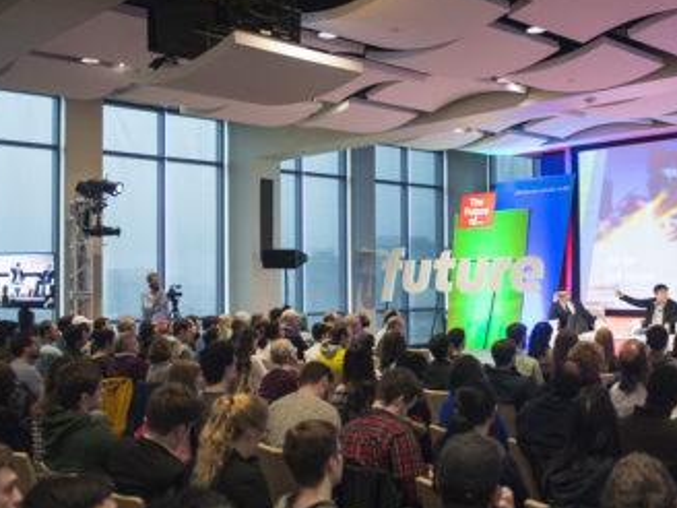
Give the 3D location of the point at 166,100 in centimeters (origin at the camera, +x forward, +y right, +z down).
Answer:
(1219, -243, -218)

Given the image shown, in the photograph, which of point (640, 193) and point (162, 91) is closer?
point (162, 91)

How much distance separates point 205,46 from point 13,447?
4363mm

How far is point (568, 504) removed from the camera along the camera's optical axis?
10.2ft

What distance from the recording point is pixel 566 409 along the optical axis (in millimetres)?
3960

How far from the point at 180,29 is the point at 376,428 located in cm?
506

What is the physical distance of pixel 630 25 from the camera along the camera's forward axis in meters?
9.00

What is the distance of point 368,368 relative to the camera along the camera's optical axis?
4837mm

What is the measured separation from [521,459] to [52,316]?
10.5 meters

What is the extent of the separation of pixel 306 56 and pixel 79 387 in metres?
4.72

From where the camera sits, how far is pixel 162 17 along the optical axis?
755 cm

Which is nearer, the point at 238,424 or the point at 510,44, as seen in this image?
the point at 238,424

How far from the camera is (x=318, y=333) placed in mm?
8012

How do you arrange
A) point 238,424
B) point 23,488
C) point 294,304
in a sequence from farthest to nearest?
point 294,304 > point 23,488 > point 238,424

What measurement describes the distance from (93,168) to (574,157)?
880cm

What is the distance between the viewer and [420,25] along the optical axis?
8.35 metres

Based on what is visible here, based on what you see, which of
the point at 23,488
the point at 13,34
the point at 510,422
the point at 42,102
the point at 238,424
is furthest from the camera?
the point at 42,102

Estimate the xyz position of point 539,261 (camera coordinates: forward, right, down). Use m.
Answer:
(14.53, 3.54, 0.13)

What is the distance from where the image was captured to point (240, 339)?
6.37 meters

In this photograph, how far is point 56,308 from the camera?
13.0m

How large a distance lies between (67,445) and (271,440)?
0.99 meters

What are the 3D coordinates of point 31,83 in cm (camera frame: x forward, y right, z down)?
(1110, -389, -217)

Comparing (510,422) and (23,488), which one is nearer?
(23,488)
